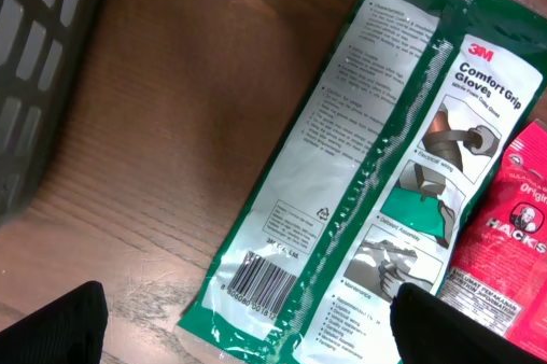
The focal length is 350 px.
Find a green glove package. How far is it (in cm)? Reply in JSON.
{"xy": [446, 55], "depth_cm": 22.6}
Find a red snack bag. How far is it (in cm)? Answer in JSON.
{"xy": [516, 285], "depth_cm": 20.9}
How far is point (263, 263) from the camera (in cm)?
22.5
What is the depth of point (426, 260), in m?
0.220
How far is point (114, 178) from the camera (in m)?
0.236
